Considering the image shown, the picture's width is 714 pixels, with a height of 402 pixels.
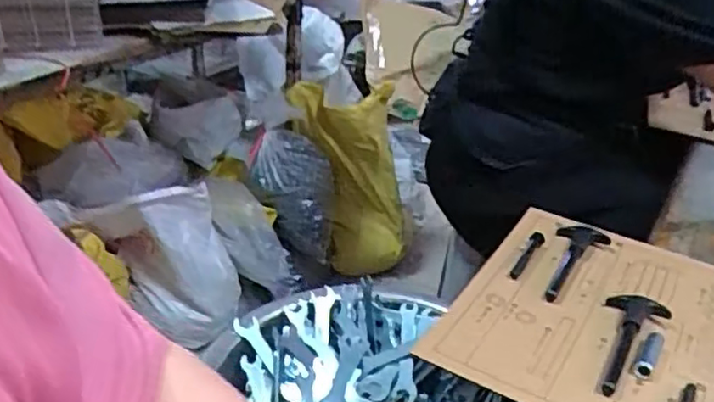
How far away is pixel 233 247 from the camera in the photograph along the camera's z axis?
1.719 metres

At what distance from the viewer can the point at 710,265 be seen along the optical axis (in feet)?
2.252

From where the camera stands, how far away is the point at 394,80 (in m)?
2.752

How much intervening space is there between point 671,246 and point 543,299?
0.205m

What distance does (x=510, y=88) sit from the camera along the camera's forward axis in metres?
1.051

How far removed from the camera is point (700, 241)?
28.87 inches

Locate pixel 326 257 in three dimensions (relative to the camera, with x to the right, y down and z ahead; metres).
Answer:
(-0.082, 0.154, 1.819)

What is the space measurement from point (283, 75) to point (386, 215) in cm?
51.3

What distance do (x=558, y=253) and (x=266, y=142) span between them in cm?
129.1

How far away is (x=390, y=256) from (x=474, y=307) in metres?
1.341

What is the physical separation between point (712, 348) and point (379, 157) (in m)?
1.363

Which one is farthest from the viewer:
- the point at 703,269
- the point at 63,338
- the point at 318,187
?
the point at 318,187

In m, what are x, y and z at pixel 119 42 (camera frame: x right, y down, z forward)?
(-0.466, -0.310, 1.364)

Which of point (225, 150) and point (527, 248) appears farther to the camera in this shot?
point (225, 150)

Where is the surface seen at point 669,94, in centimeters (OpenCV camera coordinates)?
(52.9, -18.0, 111.1)

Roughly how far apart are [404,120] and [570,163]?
1793 millimetres

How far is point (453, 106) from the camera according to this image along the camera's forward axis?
3.777 feet

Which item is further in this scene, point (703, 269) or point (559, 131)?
point (559, 131)

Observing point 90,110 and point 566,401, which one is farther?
point 90,110

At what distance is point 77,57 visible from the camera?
4.263 feet

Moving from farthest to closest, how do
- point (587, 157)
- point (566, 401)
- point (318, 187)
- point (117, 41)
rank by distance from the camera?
point (318, 187) → point (117, 41) → point (587, 157) → point (566, 401)

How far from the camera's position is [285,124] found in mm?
2046

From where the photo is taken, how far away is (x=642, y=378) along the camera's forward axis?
53.1cm
